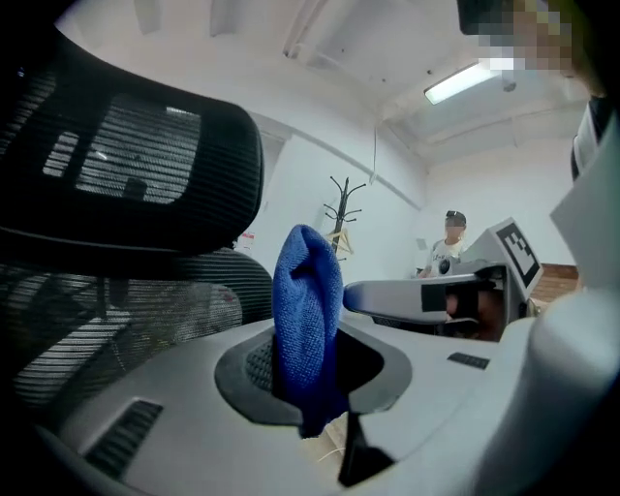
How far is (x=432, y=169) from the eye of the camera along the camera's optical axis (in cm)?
205.1

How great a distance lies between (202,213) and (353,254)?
4.211 ft

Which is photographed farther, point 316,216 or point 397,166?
point 397,166

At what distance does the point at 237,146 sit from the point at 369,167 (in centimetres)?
185.7

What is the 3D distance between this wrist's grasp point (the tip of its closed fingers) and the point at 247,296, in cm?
9.1

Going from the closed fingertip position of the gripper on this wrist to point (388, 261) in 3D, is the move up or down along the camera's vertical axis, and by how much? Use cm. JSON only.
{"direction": "down", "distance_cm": 15.8}

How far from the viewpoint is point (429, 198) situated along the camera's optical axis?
2.07 meters

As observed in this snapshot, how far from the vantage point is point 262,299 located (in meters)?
0.17

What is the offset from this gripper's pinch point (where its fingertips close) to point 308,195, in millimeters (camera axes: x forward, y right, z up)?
(1191, -6, 514)

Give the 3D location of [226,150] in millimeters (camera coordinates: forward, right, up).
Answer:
(86, -59, 68)

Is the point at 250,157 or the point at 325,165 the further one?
the point at 325,165

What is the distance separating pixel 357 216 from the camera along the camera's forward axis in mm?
1535

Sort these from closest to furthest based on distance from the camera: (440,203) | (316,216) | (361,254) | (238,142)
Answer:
(238,142), (316,216), (361,254), (440,203)

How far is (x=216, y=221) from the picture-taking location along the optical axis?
9.3cm

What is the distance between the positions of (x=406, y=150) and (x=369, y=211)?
148.0cm

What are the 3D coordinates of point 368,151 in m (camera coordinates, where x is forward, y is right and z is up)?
(1.538, 0.737, 1.148)

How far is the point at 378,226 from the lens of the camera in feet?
5.51

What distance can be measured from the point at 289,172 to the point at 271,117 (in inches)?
22.81

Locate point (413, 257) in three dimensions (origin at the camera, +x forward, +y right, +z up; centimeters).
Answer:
(204.9, 167.8, -19.2)

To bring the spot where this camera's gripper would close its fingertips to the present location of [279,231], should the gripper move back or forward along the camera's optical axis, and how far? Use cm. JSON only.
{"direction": "forward", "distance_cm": 110.8}

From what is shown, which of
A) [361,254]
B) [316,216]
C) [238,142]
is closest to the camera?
[238,142]

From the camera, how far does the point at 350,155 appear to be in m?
1.43

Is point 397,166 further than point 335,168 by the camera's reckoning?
Yes

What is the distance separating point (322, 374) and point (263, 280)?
12.6cm

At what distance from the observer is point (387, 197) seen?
5.712 ft

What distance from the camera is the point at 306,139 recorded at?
4.171 feet

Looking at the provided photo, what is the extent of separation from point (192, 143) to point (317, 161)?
146.8cm
